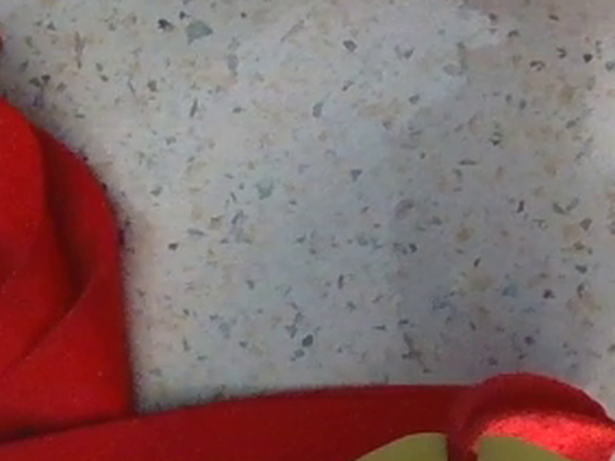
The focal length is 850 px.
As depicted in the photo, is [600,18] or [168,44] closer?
[600,18]

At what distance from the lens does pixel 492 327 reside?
0.176 meters

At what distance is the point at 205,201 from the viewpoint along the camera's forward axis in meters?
0.186

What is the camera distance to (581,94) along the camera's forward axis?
0.163 m

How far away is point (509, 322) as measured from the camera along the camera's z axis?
175mm

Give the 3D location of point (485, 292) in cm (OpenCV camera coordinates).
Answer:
(3.7, 1.3, 17.5)

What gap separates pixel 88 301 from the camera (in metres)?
0.183

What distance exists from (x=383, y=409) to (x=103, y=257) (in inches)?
2.60

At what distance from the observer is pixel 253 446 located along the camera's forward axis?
0.623 ft

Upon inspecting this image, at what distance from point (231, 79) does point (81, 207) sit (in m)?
0.041

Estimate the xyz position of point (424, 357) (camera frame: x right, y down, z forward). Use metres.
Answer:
(0.025, 0.027, 0.181)

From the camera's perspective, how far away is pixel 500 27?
0.538ft

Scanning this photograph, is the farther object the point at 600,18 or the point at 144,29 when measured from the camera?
the point at 144,29

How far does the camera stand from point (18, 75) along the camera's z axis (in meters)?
0.190

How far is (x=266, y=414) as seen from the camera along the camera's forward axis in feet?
0.620

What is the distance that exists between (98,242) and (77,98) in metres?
0.031

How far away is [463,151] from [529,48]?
0.024m

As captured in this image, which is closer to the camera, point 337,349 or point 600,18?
point 600,18

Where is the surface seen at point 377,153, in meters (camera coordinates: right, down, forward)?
(0.015, -0.016, 0.175)

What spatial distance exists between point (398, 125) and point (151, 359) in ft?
0.247

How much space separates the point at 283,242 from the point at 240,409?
0.038 meters
